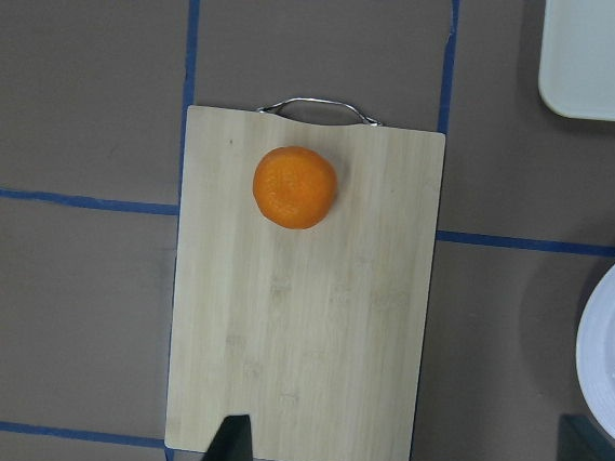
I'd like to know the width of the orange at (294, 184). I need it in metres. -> 0.068 m
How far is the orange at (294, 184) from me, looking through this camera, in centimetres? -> 40.8 cm
